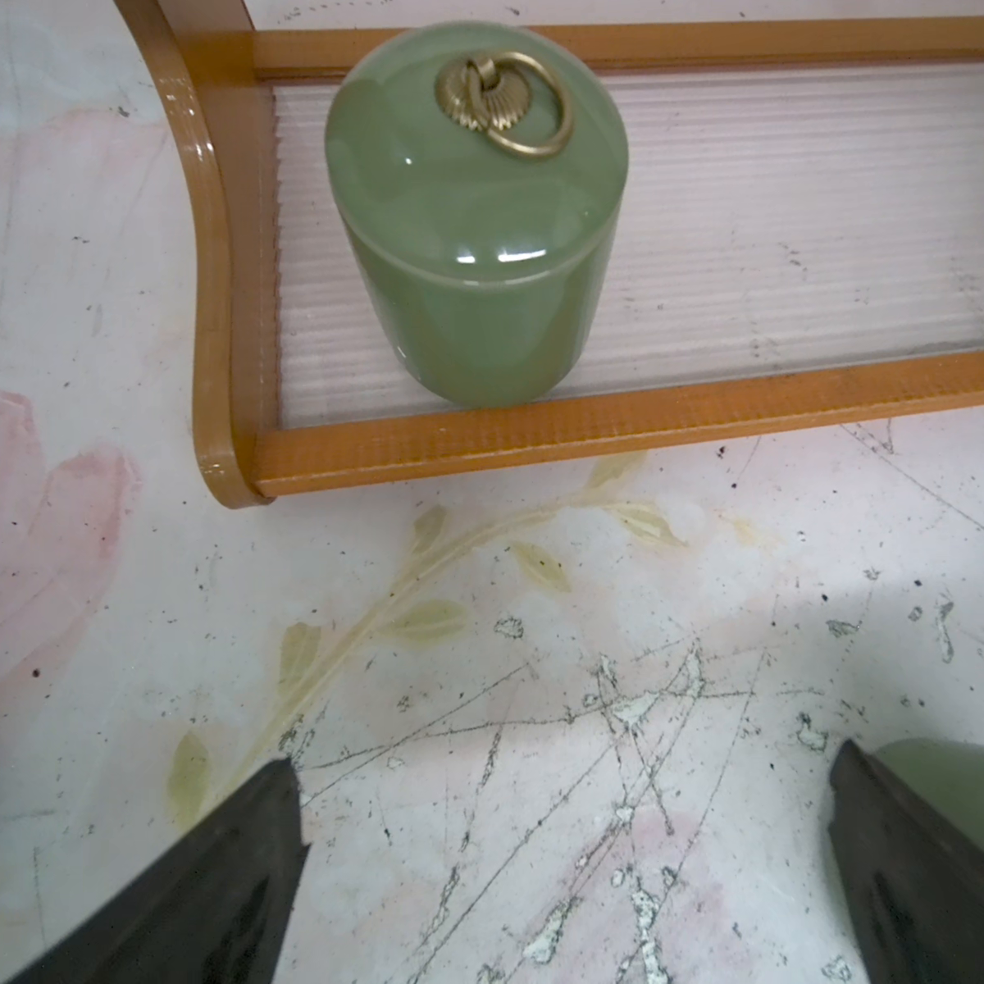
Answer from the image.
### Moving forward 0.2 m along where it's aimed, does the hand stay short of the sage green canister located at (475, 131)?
no

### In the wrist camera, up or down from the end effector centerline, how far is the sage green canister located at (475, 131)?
0.097 m up

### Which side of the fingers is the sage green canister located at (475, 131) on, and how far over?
0.021 m left

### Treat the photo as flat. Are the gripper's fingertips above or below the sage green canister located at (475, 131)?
below

